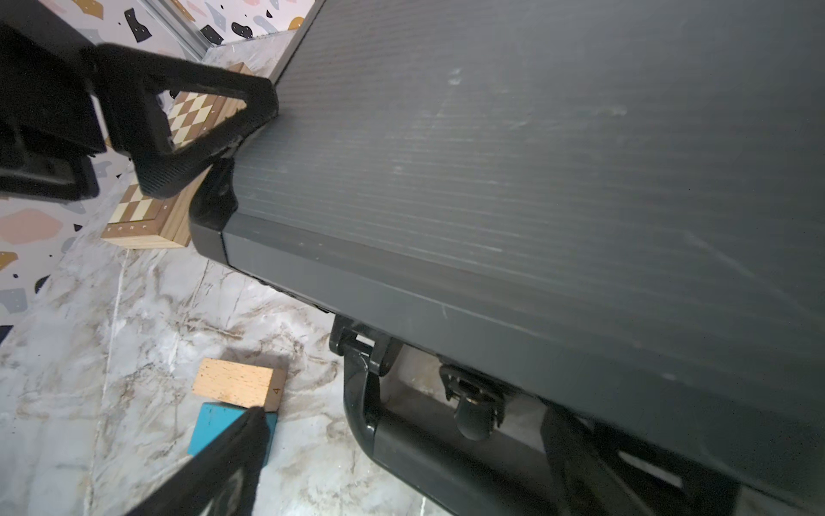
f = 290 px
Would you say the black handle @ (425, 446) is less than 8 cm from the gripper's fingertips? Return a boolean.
true
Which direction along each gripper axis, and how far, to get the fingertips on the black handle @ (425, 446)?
right: 0.8 cm; down: 5.4 cm; forward: 2.6 cm
